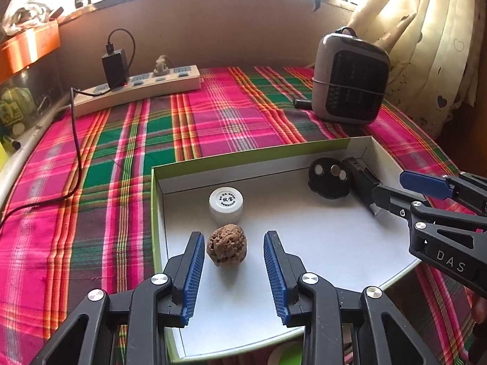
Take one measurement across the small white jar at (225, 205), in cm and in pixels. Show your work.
True span ≈ 2.6 cm
Edges: (209, 207), (243, 203)
Span in the image = sqrt((243 - 209)^2 + (207 - 203)^2) = 34 px
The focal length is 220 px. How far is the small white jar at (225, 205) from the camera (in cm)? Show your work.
Depth = focal length * true span / span in the image = 220 * 2.6 / 34 = 16.8 cm
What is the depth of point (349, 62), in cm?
22.0
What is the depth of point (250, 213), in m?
0.183
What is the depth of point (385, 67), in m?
0.214
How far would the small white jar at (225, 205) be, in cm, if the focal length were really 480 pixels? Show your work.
Depth = focal length * true span / span in the image = 480 * 2.6 / 34 = 36.7 cm
